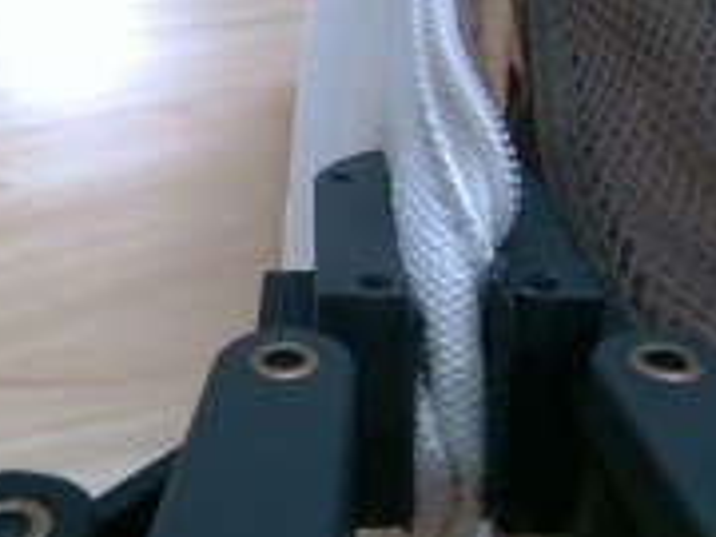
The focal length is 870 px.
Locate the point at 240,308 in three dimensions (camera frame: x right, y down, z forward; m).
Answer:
(-0.031, 0.010, 0.225)

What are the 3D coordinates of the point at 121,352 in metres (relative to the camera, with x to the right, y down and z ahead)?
(-0.058, 0.020, 0.210)

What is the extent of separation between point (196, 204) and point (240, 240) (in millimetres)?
17

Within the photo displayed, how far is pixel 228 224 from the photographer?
24.1 cm

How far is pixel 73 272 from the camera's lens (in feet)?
0.727

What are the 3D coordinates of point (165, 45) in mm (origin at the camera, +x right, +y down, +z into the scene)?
(-64, -74, 282)

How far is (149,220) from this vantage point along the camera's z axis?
0.776 ft

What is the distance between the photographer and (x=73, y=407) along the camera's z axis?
0.655 ft

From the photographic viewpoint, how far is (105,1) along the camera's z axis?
289mm

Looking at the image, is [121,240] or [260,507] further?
[121,240]

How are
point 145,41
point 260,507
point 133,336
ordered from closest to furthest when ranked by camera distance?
point 260,507
point 133,336
point 145,41

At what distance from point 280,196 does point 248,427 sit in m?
0.189

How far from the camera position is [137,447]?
197 mm

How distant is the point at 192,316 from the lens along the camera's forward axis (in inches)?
8.69

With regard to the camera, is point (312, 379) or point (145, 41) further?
point (145, 41)

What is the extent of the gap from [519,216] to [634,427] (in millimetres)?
34

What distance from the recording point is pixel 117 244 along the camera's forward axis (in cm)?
23.0

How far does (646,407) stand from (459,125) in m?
0.041

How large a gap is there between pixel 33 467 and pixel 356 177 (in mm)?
122

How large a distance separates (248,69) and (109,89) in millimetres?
46

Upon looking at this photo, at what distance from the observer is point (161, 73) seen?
273 mm

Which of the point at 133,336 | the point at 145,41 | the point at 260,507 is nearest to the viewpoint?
the point at 260,507
